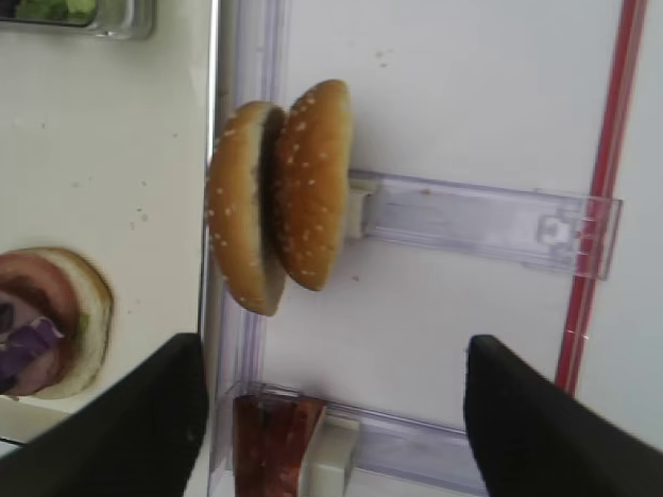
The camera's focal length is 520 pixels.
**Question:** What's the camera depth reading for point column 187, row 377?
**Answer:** That's 0.108 meters.

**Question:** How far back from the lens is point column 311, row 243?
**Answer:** It's about 0.192 meters away.

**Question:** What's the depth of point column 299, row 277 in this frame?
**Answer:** 0.207 meters from the camera.

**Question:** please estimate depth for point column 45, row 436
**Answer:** About 0.079 meters.

